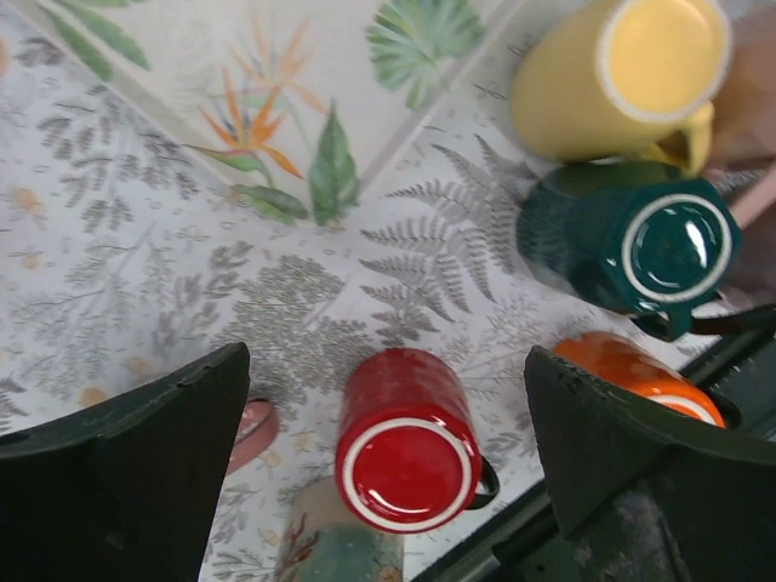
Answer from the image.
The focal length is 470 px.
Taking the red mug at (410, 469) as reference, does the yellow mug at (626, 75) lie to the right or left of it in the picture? Right
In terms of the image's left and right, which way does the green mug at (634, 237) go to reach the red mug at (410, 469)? Left
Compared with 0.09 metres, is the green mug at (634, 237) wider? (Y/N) N
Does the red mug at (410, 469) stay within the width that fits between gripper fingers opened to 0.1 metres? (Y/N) Y
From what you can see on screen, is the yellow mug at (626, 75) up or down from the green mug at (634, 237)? Up
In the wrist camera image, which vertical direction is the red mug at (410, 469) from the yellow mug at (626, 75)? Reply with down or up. Down
